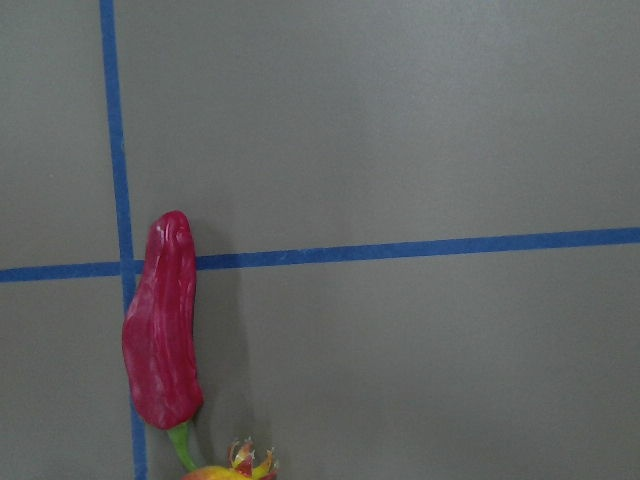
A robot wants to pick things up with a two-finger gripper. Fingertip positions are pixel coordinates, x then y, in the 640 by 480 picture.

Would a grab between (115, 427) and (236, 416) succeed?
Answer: No

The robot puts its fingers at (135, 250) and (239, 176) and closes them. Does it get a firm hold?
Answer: No

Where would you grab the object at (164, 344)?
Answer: [[110, 318], [223, 321]]

